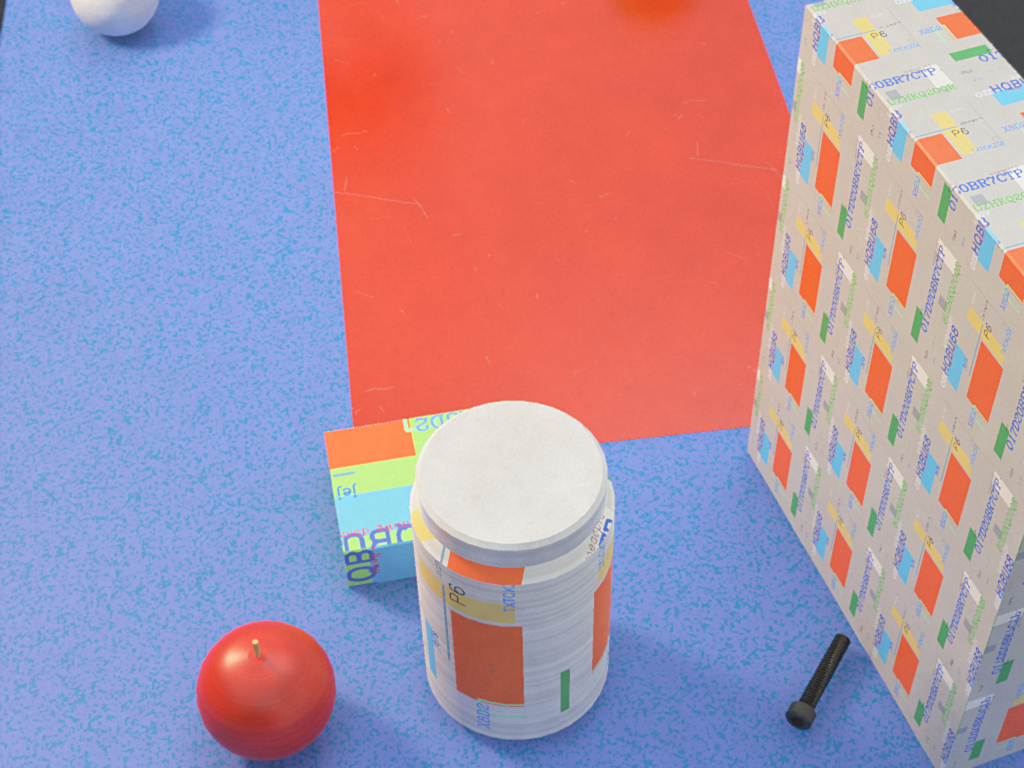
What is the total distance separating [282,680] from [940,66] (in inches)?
14.32

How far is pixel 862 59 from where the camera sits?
2.105 feet

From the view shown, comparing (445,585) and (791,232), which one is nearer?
(445,585)

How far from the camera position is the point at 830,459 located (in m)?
0.765

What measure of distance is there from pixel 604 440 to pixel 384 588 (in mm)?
141

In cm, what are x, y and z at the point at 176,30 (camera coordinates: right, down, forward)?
(-21.9, -23.1, 111.6)

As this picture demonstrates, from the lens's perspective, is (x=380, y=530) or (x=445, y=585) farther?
(x=380, y=530)

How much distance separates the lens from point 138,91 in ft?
3.522

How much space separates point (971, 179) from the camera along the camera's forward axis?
1.953 ft

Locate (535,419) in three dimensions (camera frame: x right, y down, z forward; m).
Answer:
(0.010, 0.014, 0.696)

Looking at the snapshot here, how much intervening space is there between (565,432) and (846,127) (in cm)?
16.3

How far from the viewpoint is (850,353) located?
0.714 m

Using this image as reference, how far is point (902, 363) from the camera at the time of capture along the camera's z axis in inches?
26.33

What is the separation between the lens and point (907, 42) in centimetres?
64.8

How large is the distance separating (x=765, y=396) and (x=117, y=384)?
0.342 metres

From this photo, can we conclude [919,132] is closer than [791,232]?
Yes

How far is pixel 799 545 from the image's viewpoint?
0.828m
